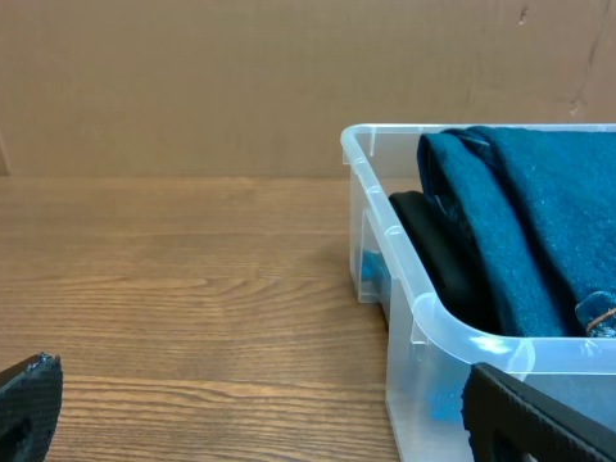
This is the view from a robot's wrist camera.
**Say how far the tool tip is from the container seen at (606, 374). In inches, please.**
5.3 inches

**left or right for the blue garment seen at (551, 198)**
right

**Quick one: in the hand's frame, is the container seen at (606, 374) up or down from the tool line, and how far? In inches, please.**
down 1.5 inches

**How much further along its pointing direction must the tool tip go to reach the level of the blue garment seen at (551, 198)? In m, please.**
0.168 meters

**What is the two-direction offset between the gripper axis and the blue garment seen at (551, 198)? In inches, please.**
right 7.0 inches, then down 0.8 inches

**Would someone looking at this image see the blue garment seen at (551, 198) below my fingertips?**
no

